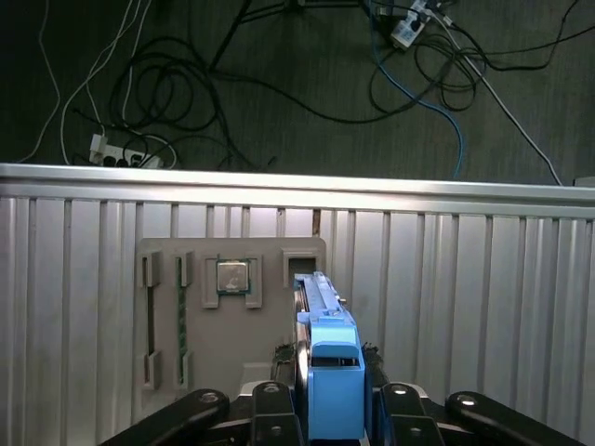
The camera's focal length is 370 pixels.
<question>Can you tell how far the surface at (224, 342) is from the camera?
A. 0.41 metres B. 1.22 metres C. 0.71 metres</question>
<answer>A</answer>
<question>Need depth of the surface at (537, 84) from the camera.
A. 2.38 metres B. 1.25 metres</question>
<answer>B</answer>
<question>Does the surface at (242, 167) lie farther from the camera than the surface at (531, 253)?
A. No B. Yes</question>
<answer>B</answer>
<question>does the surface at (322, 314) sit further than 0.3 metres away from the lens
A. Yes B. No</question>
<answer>B</answer>
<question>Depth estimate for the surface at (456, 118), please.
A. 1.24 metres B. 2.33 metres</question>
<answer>A</answer>
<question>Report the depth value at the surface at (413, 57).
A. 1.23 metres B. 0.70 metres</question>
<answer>A</answer>
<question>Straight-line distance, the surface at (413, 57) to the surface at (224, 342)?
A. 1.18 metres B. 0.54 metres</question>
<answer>A</answer>
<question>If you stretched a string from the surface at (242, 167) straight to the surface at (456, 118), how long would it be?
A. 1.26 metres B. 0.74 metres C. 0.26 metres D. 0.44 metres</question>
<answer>B</answer>
